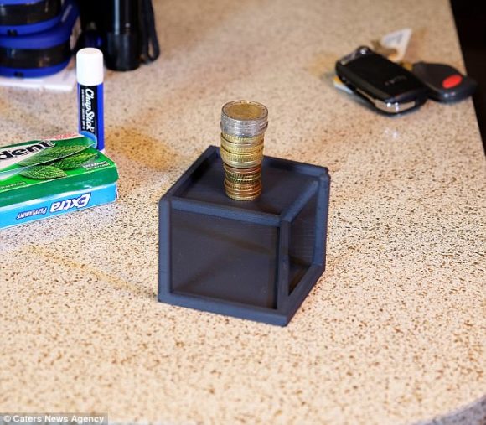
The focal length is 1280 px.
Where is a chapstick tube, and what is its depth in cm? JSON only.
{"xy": [90, 95], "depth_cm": 80.2}
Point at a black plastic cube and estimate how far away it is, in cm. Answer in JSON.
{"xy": [244, 240], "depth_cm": 74.7}
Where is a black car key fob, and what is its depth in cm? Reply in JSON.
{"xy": [381, 81], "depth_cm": 91.9}
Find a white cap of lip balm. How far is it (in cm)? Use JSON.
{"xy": [90, 66], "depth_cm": 79.3}
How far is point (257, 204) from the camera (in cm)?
75.7
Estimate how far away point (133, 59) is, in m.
0.954
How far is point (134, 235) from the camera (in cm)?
76.2
